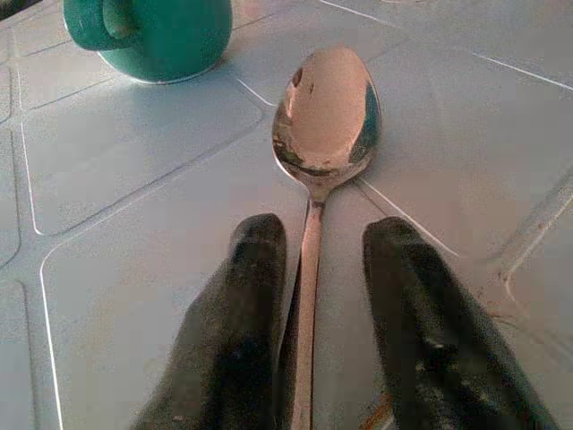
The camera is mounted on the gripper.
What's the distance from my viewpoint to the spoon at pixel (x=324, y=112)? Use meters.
0.136 meters
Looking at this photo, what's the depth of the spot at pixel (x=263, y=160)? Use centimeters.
13.7 centimeters
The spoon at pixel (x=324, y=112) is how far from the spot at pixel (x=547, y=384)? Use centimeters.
10.3 centimeters
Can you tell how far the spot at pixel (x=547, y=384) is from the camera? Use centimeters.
7.7 centimeters
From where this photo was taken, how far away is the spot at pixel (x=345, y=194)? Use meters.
0.124 meters
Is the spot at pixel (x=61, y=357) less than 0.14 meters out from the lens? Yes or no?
yes
